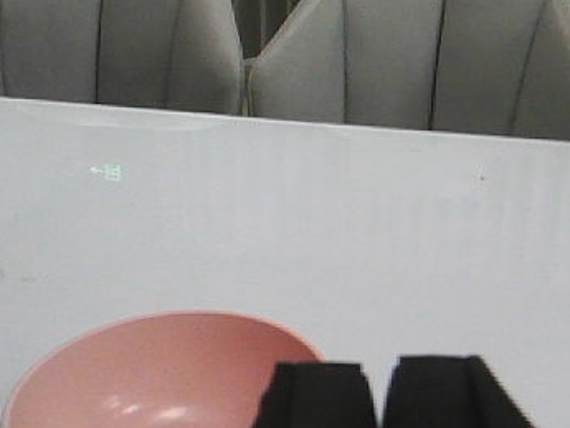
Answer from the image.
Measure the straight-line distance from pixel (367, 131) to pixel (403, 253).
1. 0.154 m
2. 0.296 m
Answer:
2.
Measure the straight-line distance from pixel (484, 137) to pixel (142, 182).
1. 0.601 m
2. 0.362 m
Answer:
2.
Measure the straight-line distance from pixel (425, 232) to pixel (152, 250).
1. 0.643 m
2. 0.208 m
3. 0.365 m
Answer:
2.
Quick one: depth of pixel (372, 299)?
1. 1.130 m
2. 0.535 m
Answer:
2.
